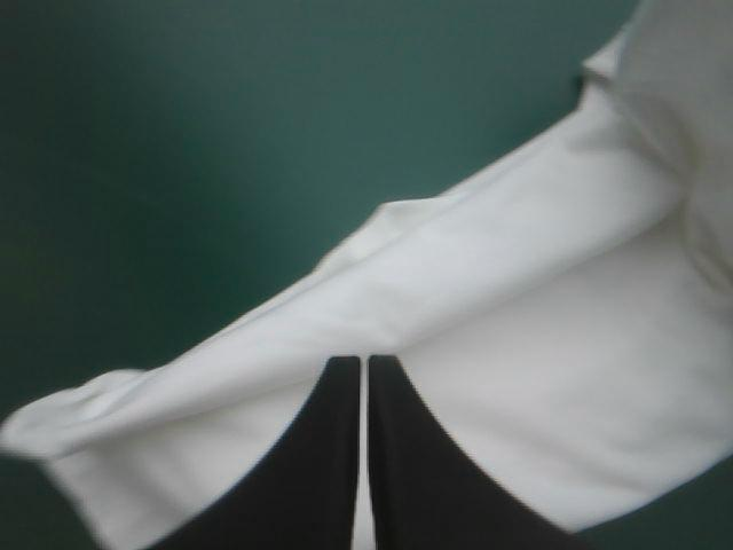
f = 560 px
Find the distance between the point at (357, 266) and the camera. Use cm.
Approximately 26.4 cm
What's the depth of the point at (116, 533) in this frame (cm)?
Approximately 26.2 cm
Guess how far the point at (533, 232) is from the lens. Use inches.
Approximately 10.3 in
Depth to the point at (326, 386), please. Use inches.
Approximately 4.0 in
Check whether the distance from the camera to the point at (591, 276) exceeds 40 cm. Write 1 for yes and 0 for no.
0
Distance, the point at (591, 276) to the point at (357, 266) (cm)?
Approximately 10.9 cm
